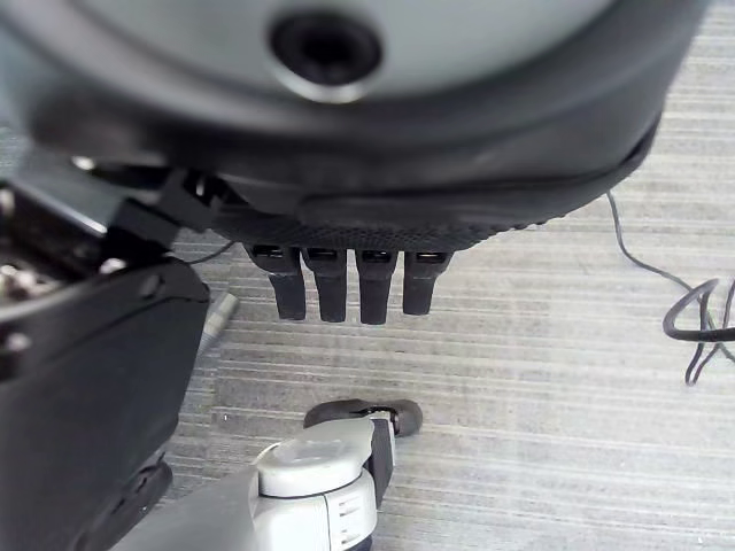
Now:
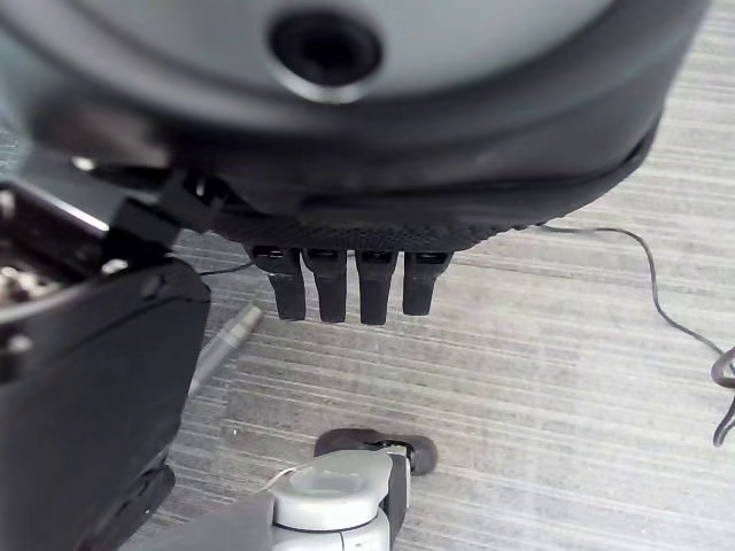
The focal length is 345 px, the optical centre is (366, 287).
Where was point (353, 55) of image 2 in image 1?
on the gripper
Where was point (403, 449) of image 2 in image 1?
[387, 413]
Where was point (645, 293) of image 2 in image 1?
[611, 237]
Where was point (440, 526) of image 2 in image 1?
[431, 481]
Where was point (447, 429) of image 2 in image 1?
[429, 391]
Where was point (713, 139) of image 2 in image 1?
hidden
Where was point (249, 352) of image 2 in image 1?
[230, 340]
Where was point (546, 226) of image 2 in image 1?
hidden
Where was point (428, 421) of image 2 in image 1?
[411, 385]
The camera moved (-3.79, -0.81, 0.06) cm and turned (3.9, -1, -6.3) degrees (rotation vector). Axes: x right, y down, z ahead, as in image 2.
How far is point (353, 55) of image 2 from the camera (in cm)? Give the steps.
In image 1: it moves with the camera, so can't triangulate
Depth by eye ~ 4.5 cm
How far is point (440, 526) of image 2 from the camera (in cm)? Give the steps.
In image 1: (431, 481)
Lens distortion: small
With the camera's turn undone = (431, 481) rotated by (-3.9, 1, 6.3) degrees = (416, 521)
Parallax in x = 416 - 440 = -24 px
Pixels from centre = 416 - 366 = 50 px
Depth = (focal length * move right - pixels from centre * move ahead) / parallax = (345 * (-3.79) - 50 * 0.06) / (-24) = (-1307.55 - 3) / (-24) = -1310.55 / (-24) = 54.6 cm
